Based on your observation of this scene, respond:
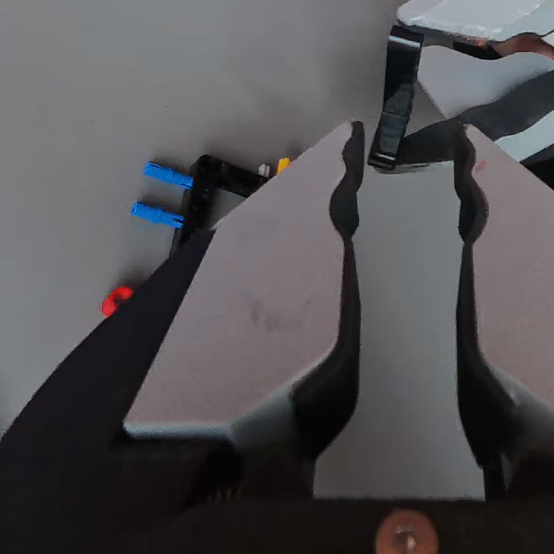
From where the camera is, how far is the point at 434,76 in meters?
0.18

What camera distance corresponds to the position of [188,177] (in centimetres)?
20.4

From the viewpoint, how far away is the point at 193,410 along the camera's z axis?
0.245 feet

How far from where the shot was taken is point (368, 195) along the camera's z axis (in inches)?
9.99

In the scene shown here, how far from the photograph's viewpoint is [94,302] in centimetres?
18.7
